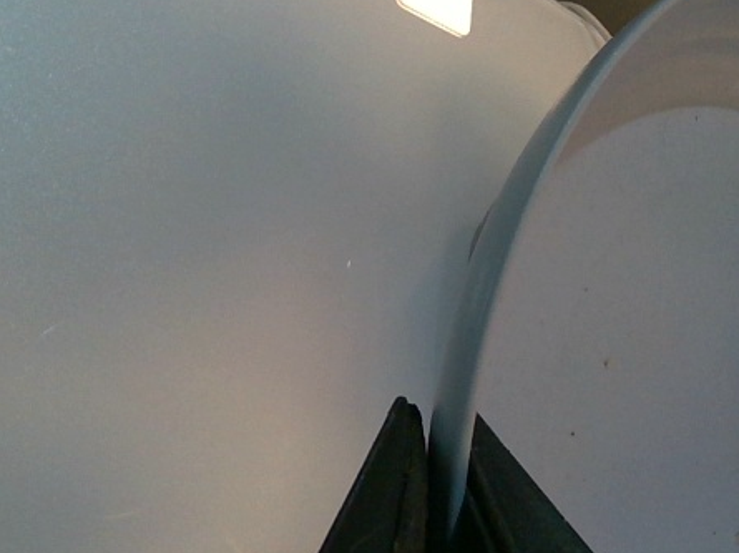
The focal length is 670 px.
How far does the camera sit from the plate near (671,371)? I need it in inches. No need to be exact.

It's about 5 in away.

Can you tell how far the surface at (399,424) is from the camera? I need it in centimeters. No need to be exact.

Looks like 9 cm.

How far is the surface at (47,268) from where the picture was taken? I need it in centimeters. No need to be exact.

About 35 cm from the camera.

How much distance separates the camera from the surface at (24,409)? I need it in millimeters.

Maybe 330 mm.

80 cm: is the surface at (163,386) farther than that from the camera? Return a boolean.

False

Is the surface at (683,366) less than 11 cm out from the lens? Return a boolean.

False

